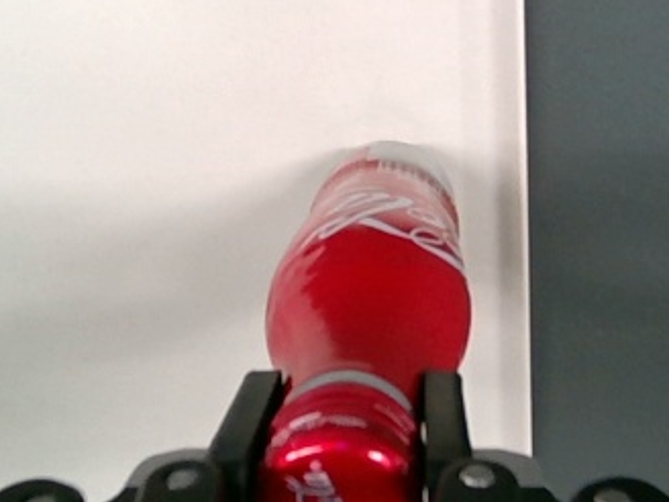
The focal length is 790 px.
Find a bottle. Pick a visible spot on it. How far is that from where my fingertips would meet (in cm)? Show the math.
Where the fingertips would meet: pixel (341, 416), depth ≈ 15.5 cm
Bottle: pixel (370, 307), depth ≈ 16.9 cm
Ahead = object depth - fingertip depth = 16.9 - 15.5 = 1.4 cm
Right of the fingertips ≈ 0.5 cm
Down from the fingertips ≈ -1.9 cm
Total distance = sqrt(ahead^2 + right^2 + down^2) = sqrt(1.4^2 + 0.5^2 + (-1.9)^2) = 2.4 cm
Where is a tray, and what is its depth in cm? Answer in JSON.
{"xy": [29, 149], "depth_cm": 32.0}
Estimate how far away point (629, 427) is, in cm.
35.5
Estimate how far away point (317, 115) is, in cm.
32.3
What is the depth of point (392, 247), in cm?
18.9
